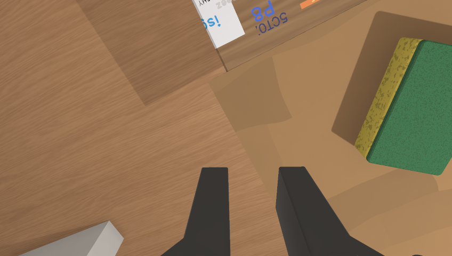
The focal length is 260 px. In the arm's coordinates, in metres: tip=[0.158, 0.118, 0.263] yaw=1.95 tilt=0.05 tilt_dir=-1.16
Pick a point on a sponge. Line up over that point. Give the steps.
Sponge: at (412, 110)
Where the gripper would land: (243, 80)
Error right in the image ≈ 0.145 m
Error up in the image ≈ -0.018 m
Image right, in the arm's axes = (cos(yaw), sin(yaw)) = (cos(1.95), sin(1.95)) = (-0.370, 0.929)
Image up, in the arm's axes = (-sin(yaw), cos(yaw)) = (-0.929, -0.370)
Move = error right × image right + error up × image up = 0.145 × (-0.370, 0.929) + (-0.018) × (-0.929, -0.370) = (-0.037, 0.141) m
Target = tip + move = (0.158, 0.118) + (-0.037, 0.141) = (0.121, 0.259) m
Length of the move = √((-0.037)² + 0.141²) = 0.146 m
Lined up before the move (within 0.02 m)? 0.146 ≥ 0.02, so no
